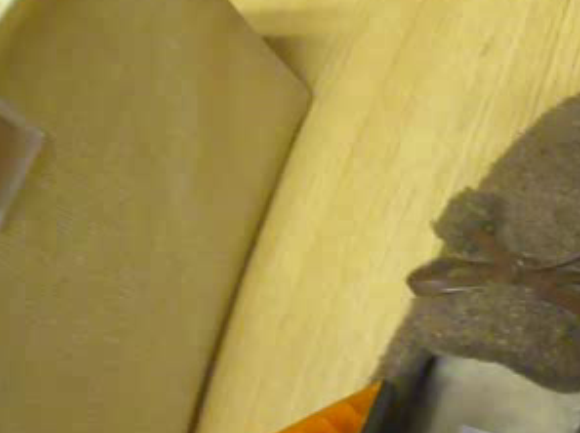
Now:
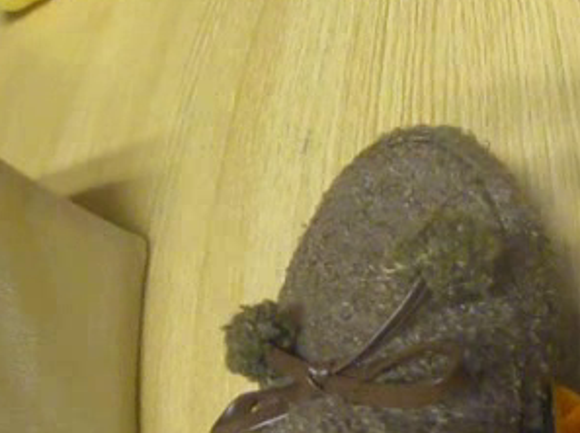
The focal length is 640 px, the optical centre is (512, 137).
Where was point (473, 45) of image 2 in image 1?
out of view
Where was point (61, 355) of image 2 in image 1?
[209, 178]
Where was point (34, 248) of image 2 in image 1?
[221, 78]
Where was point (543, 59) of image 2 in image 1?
out of view
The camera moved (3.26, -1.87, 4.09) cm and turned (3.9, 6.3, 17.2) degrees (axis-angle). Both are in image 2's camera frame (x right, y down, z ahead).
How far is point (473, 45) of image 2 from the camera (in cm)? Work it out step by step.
Match in image 1: out of view, so can't triangulate
Estimated depth: about 28.4 cm
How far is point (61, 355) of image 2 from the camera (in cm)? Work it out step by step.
Match in image 1: (209, 178)
Lens distortion: too large to triangulate
Estimated depth: about 18.0 cm
